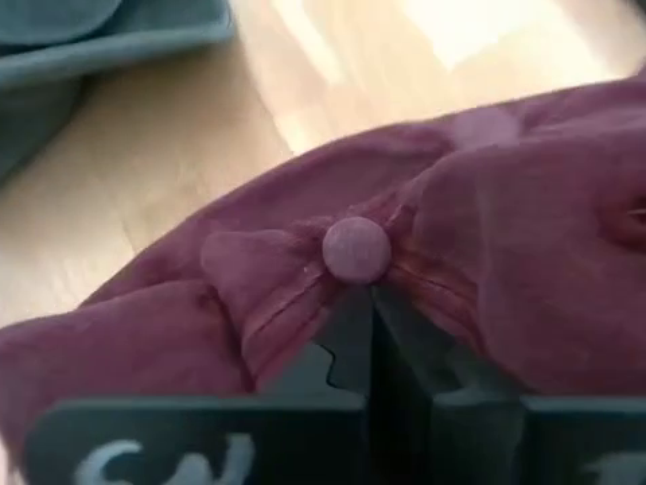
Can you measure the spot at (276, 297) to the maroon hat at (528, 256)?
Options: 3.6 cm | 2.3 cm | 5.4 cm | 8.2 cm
5.4 cm
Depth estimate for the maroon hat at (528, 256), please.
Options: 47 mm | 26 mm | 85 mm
85 mm
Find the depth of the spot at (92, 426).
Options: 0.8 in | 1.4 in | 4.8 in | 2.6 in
1.4 in
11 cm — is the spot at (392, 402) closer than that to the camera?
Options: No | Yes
Yes
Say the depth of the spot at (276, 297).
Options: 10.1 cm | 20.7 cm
10.1 cm
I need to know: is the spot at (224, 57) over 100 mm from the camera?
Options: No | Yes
Yes
